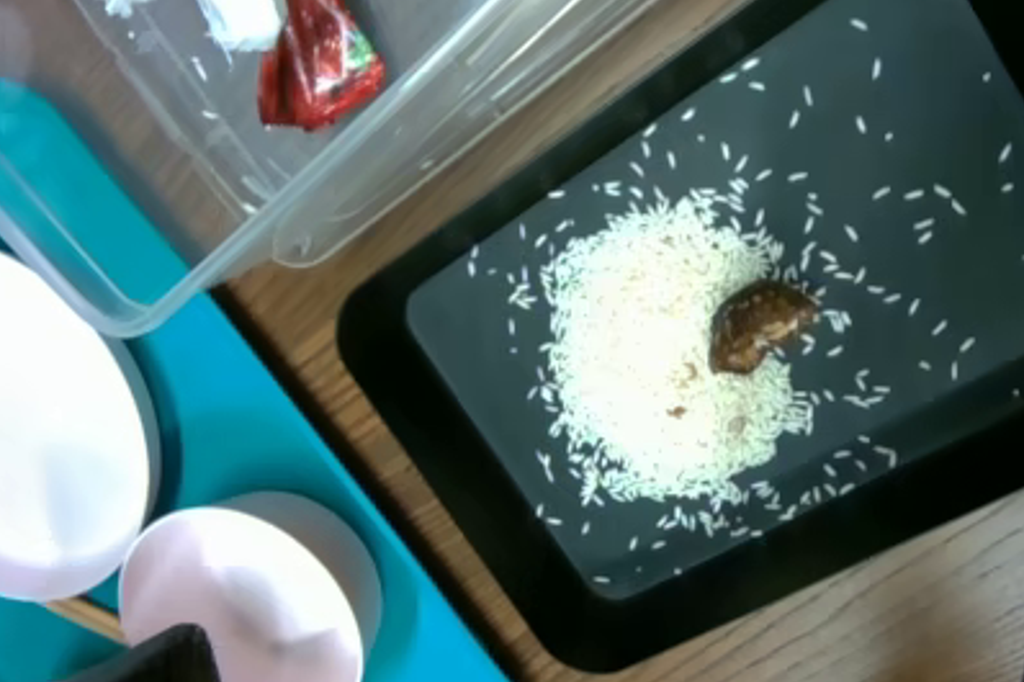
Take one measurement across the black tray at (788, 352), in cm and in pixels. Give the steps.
Real size ≈ 19.7 cm
Edges: (641, 82), (892, 543)
Apparent size = √((892 − 641)² + (543 − 82)²) = 525 px
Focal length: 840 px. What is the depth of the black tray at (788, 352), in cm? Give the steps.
Depth = focal length × real size / apparent size = 840 × 19.7 / 525 = 31.5 cm
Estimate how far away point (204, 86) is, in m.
0.339
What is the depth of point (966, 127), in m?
0.291
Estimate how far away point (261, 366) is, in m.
0.370
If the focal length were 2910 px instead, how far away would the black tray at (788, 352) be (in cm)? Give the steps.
Depth = focal length × real size / apparent size = 2910 × 19.7 / 525 = 109.2 cm
